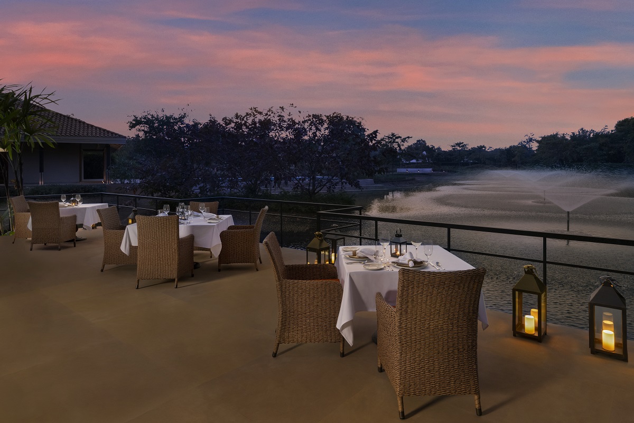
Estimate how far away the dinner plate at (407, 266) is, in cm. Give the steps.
Endpoints: (392, 264), (427, 264)
Real span: about 27.1 cm
Apparent span = 427 - 392 = 35 px
Focal length: about 430 px
Distance = focal length * real span / apparent span = 430 * 27.1 / 35 = 332.9 cm
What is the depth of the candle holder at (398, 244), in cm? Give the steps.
Endpoints: (397, 228), (399, 256)
Real span: about 24.8 cm
Apparent span = sqrt((399 - 397)^2 + (256 - 228)^2) = 28 px
Distance = focal length * real span / apparent span = 430 * 24.8 / 28 = 380.9 cm
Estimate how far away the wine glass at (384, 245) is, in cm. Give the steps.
Endpoints: (385, 231), (383, 257)
Real span: about 21.6 cm
Apparent span = sqrt((385 - 383)^2 + (257 - 231)^2) = 26 px
Distance = focal length * real span / apparent span = 430 * 21.6 / 26 = 357.2 cm
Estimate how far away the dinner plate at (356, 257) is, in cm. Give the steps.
Endpoints: (345, 258), (367, 256)
Real span: about 18.7 cm
Apparent span = sqrt((367 - 345)^2 + (258 - 256)^2) = 22 px
Distance = focal length * real span / apparent span = 430 * 18.7 / 22 = 365.5 cm
